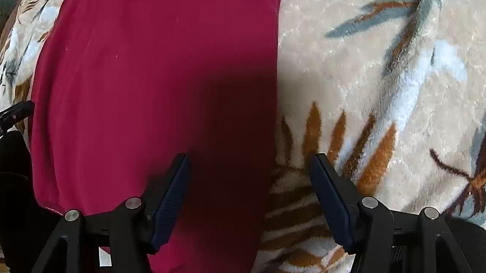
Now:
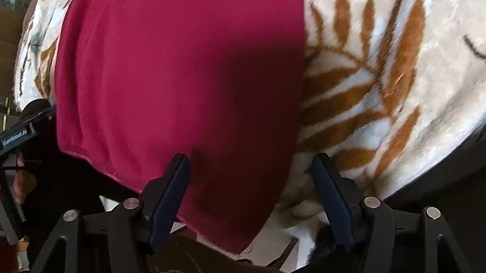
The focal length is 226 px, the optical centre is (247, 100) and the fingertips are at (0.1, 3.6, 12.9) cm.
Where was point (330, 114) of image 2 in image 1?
[289, 224]
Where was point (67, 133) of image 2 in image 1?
[44, 190]
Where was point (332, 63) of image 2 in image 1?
[296, 183]
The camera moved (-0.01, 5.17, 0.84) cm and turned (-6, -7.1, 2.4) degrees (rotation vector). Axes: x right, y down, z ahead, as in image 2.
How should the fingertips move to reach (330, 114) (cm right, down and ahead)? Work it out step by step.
Match in image 1: (289, 224)
Lens distortion: too large to triangulate
Depth by eye: about 11.1 cm
Right of the camera: about 4.3 cm
Down from the camera: about 0.8 cm
From the fingertips = (right, down, depth) - fingertips = (4.3, 0.8, 11.1) - (0.1, 3.6, 12.9) = (4.2, -2.8, -1.8) cm
Would closing now pinch that exact spot? no
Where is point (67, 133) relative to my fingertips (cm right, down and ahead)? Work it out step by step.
Match in image 1: (44, 190)
Lens distortion: too large to triangulate
Depth by eye: about 19.0 cm
Right of the camera: about -20.0 cm
Down from the camera: about 3.8 cm
From the fingertips = (right, down, depth) - fingertips = (-20.0, 3.8, 19.0) - (0.1, 3.6, 12.9) = (-20.1, 0.2, 6.1) cm
Would closing now pinch that exact spot? no
